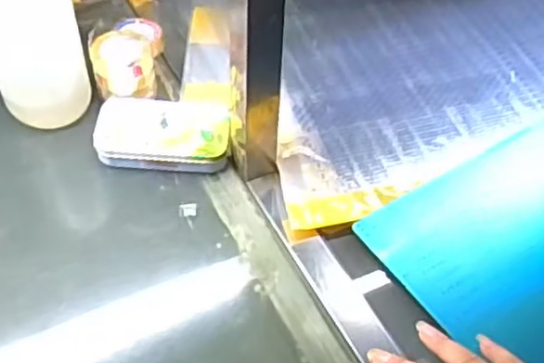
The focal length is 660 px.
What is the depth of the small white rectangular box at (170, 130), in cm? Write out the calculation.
Endpoints: (93, 131), (231, 140)
Physical size ≈ 12.0 cm
Size in pixels = √((231 - 93)² + (140 - 131)²) = 138 px
Depth = focal length · physical size / size in pixels = 660 · 12.0 / 138 = 57.4 cm
